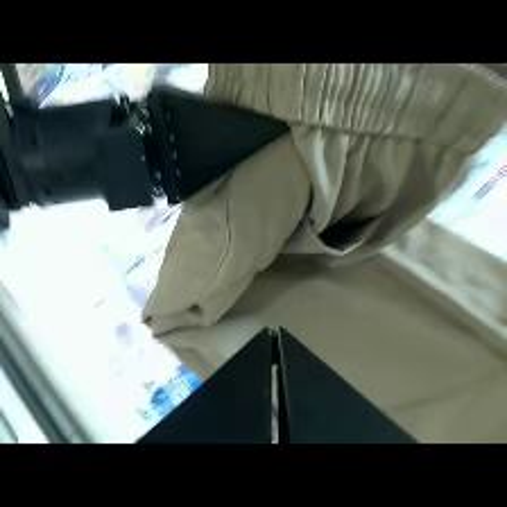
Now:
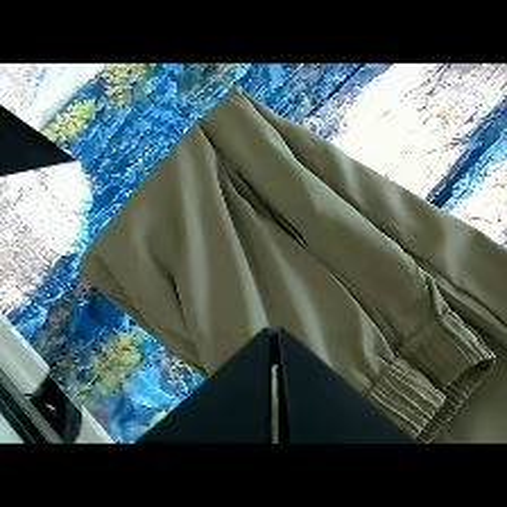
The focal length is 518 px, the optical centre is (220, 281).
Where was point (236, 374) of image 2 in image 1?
on the gripper
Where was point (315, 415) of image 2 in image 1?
on the gripper
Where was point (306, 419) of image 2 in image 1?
on the gripper
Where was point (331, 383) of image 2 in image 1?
on the gripper
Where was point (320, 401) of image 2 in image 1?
on the gripper
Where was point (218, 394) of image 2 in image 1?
on the gripper
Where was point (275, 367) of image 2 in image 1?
on the gripper
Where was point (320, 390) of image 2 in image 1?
on the gripper
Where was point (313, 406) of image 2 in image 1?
on the gripper
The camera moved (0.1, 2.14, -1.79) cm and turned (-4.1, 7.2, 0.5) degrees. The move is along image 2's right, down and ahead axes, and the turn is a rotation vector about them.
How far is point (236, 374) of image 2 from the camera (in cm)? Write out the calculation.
Match in image 1: it moves with the camera, so can't triangulate
Estimated depth ≈ 13.1 cm
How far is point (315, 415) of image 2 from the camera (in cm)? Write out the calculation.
Match in image 1: it moves with the camera, so can't triangulate
Estimated depth ≈ 11.0 cm
